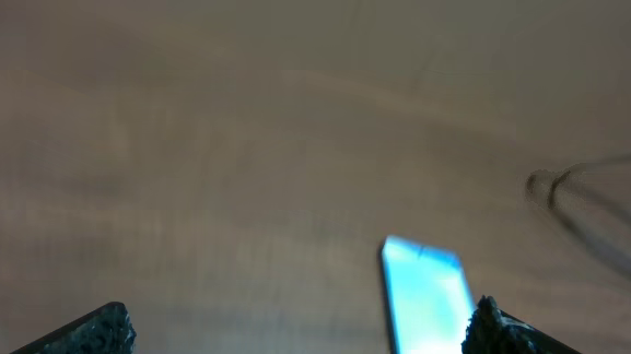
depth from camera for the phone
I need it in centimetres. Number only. 27.4
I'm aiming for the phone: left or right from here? right
